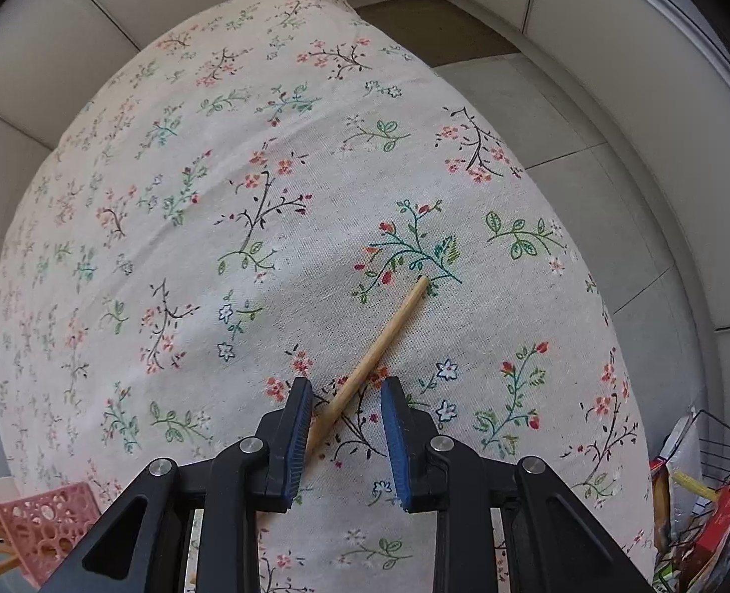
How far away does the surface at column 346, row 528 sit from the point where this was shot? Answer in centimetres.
11.7 centimetres

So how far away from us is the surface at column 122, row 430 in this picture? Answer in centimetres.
13.8 centimetres

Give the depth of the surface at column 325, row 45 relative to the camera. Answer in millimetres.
167 millimetres

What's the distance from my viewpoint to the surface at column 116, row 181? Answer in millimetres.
177 millimetres

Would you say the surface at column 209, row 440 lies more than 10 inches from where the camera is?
no

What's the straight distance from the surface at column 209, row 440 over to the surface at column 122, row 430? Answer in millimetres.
77 millimetres

